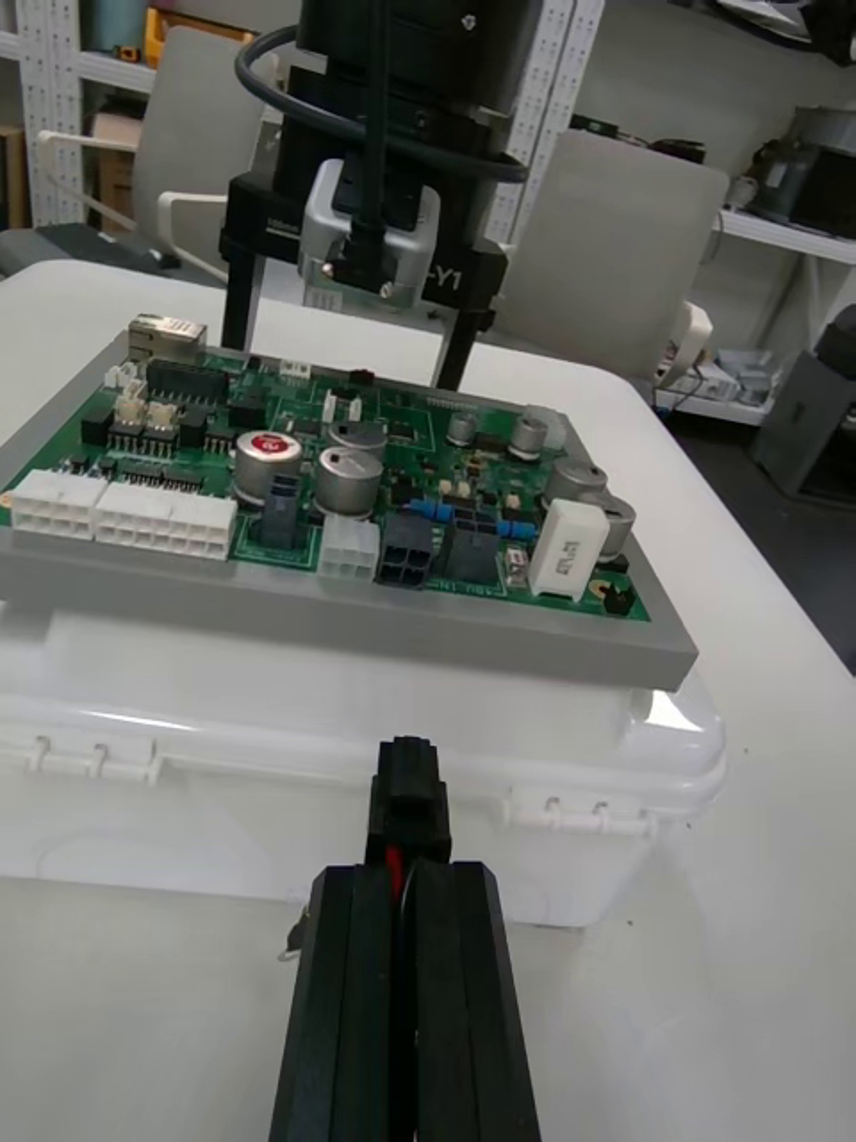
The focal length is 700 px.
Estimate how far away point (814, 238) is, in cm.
240.5
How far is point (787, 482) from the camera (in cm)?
264.2
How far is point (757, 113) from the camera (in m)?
2.51
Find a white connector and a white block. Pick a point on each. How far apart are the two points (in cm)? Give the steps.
White connector: at (343, 548), depth ≈ 17.2 cm
White block: at (569, 545), depth ≈ 17.9 cm
Gap in the image plane ≈ 5.7 cm
Depth gap = 17.9 - 17.2 = 0.7 cm
Straight-line distance = √(gap in the image plane² + depth gap²) = √(5.7² + 0.7²) = 5.7 cm
